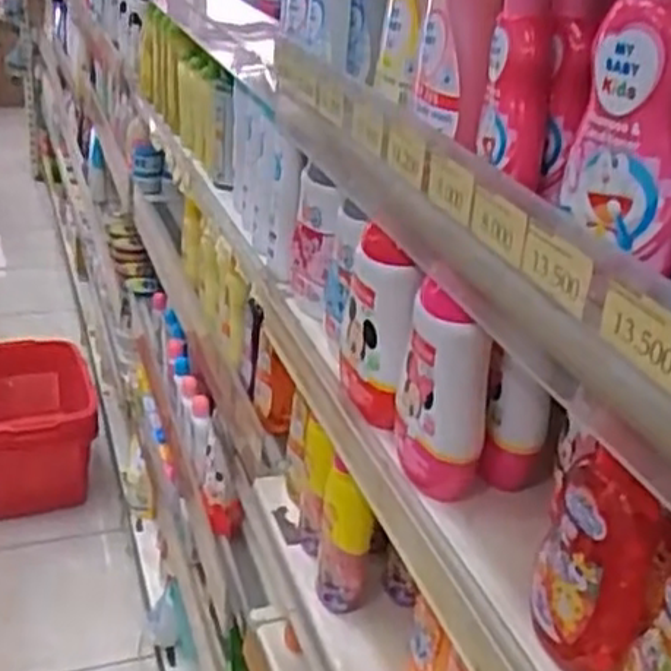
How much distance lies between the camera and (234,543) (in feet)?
3.943

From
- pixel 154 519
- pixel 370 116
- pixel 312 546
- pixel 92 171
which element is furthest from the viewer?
pixel 92 171

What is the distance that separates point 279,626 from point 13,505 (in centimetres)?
124.3

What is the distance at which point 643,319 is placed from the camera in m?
0.343

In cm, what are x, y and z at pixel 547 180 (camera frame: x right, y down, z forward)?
(11.4, -8.4, 48.4)

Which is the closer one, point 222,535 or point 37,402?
point 222,535

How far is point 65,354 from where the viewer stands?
2.352m

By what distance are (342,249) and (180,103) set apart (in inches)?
27.87

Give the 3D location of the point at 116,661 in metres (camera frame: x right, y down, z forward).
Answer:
(-0.418, 0.622, 1.764)

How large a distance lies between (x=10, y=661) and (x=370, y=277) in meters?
1.438

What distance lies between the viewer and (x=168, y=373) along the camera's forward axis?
1419 mm

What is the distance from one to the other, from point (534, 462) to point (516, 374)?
0.068 meters

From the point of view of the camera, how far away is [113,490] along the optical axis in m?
2.088

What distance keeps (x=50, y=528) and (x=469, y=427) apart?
171.4 cm

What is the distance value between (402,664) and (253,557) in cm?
41.8

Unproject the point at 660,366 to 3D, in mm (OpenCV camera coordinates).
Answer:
(122, 12, 337)

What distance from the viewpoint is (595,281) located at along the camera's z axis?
1.214 ft

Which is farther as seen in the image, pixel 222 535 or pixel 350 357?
pixel 222 535

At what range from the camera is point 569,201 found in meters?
0.401

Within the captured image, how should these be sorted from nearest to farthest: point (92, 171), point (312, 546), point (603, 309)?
point (603, 309) < point (312, 546) < point (92, 171)

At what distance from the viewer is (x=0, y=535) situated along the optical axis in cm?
212.4

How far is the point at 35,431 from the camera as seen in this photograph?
6.827 feet

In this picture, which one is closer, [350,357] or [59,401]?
[350,357]
